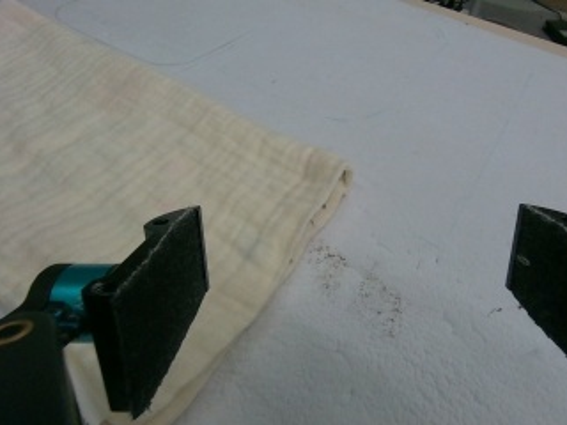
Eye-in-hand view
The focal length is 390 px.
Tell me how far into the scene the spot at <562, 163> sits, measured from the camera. 21.5 centimetres.
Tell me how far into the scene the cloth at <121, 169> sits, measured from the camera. 20.8 centimetres.
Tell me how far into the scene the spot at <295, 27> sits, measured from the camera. 31.7 centimetres.
